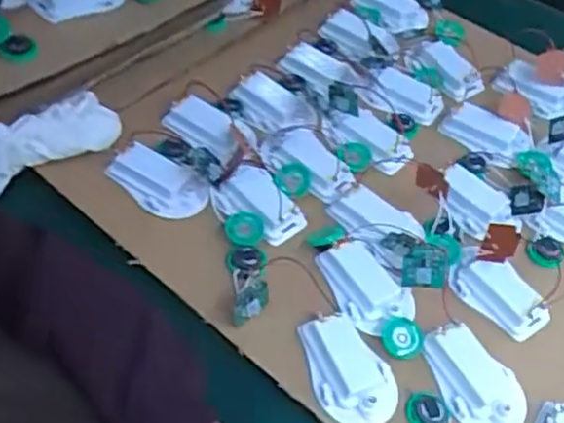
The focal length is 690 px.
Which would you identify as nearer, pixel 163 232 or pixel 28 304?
pixel 28 304

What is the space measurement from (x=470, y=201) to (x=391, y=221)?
0.255 feet

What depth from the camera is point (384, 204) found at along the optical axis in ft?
1.740

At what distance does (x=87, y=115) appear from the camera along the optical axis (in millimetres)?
541

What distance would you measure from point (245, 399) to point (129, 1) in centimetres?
34.8

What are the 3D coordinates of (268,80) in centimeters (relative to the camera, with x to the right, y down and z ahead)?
(-1.2, -11.3, 59.3)

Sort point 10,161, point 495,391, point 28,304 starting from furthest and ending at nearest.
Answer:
point 10,161
point 495,391
point 28,304

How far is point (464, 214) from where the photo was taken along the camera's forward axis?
543 millimetres

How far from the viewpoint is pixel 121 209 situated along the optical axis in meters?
0.510

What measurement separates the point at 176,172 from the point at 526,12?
0.445m

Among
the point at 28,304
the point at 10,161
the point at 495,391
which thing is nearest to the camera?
the point at 28,304

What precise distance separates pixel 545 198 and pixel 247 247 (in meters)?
0.232

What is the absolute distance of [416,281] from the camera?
47.8cm

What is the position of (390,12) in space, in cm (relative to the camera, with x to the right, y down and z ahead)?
(10.7, -19.7, 68.2)

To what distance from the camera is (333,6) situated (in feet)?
2.195

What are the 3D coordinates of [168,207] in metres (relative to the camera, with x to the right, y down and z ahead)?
(-0.085, -0.003, 0.512)

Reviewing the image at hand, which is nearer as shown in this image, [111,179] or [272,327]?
[272,327]

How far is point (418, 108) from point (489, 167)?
7.9cm

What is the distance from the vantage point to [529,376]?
1.630 ft

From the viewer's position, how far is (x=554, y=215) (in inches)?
20.94

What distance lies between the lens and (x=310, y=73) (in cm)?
60.8

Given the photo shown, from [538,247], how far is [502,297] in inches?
2.33
